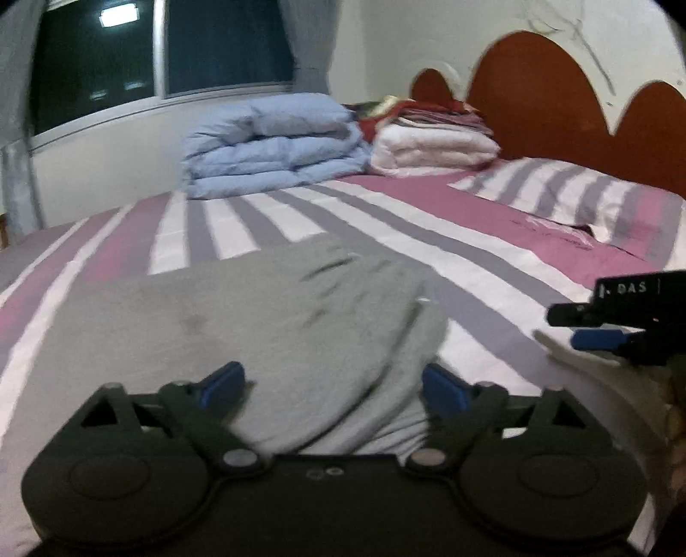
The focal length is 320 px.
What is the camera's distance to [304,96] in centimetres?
77.6

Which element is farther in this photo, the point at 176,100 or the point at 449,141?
the point at 176,100

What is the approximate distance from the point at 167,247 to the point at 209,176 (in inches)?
14.82

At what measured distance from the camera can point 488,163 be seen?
39.78 inches

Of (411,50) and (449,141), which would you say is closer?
(449,141)

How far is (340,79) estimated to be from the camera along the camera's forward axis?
1.604 meters

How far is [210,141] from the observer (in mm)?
700

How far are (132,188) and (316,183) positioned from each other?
1.122 m

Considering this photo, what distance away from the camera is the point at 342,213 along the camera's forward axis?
20.57 inches

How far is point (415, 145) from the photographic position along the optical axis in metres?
0.867

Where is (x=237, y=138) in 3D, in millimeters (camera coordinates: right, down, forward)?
(-266, -401, 737)

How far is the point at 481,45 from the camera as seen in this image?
898 millimetres

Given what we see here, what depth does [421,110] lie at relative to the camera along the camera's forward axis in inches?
33.52

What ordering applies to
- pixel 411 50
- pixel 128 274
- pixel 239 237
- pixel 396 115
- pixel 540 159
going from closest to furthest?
pixel 128 274, pixel 239 237, pixel 540 159, pixel 396 115, pixel 411 50

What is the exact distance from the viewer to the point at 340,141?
2.778 feet

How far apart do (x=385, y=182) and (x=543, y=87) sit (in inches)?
27.40

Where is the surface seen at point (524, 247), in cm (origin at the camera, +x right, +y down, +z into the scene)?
(25.8, -6.0, 38.6)

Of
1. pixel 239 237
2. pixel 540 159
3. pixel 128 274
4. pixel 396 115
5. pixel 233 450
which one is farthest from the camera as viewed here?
pixel 396 115

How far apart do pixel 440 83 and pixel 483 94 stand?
0.863 ft

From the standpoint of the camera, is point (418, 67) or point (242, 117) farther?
point (418, 67)

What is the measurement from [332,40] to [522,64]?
1.163m

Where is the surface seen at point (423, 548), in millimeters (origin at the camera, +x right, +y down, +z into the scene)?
(13, 40, 36)

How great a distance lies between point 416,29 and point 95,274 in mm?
1691
